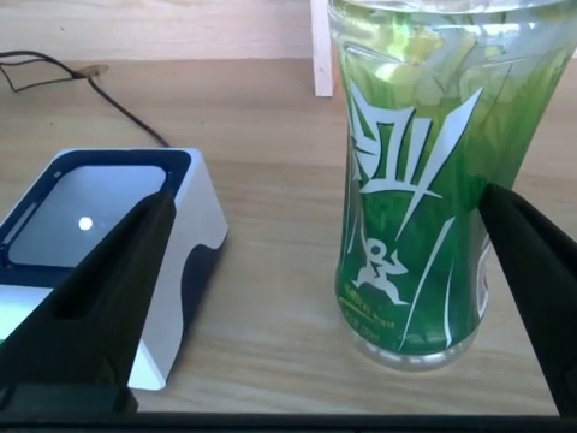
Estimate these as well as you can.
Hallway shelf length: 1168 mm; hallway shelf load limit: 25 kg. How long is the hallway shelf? 1168 mm
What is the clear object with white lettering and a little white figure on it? A bottle
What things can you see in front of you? A green bottle, a white and dark blue device, a dark cable and a wooden surface
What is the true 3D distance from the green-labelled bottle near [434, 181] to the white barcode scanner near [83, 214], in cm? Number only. 19.0
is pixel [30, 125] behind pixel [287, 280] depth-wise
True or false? true
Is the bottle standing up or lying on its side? The bottle is standing upright.
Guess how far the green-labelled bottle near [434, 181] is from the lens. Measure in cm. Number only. 11.2
